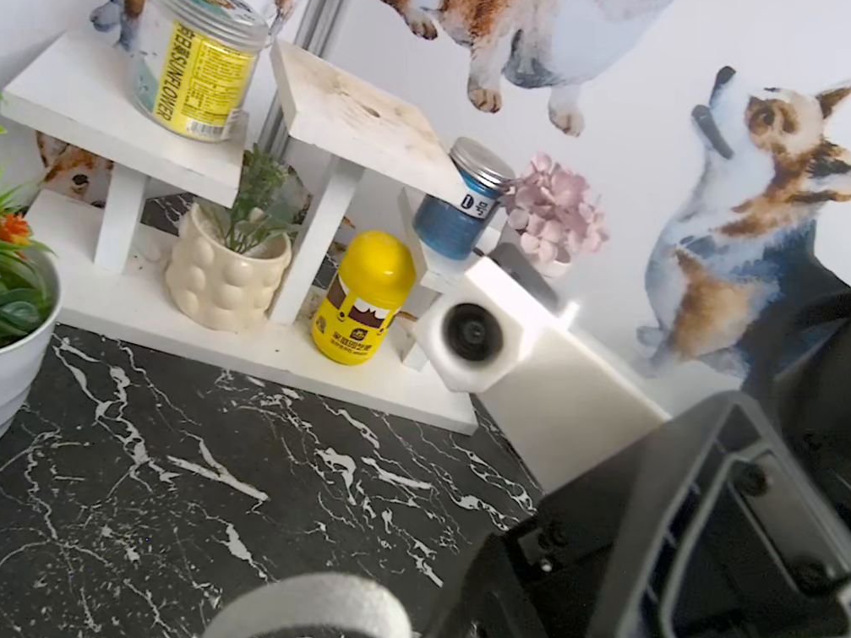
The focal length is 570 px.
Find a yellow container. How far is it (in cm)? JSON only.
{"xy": [371, 287], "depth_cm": 53.0}
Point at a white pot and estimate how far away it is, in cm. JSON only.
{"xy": [219, 284], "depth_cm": 49.4}
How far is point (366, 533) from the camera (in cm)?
47.4
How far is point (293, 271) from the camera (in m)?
0.539
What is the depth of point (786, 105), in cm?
55.2
